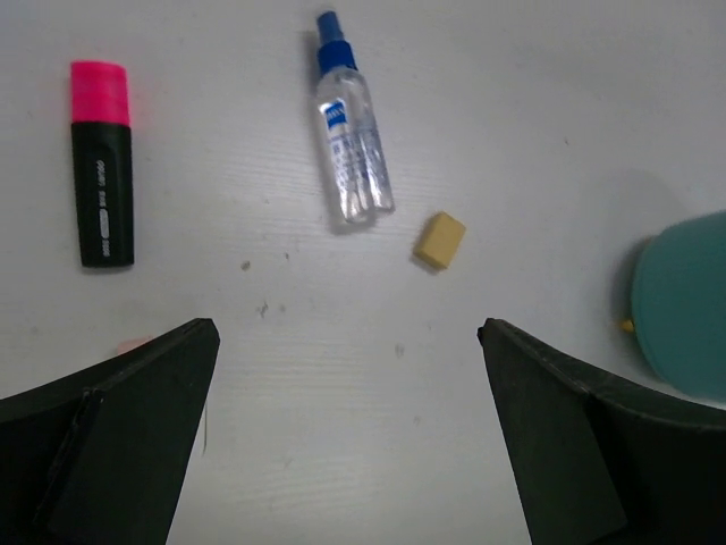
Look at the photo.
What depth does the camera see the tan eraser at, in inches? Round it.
11 inches.

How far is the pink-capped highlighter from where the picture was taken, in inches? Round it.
9 inches.

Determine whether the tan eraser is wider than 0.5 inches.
Yes.

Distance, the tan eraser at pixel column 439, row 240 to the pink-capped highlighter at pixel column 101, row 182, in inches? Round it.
8 inches.

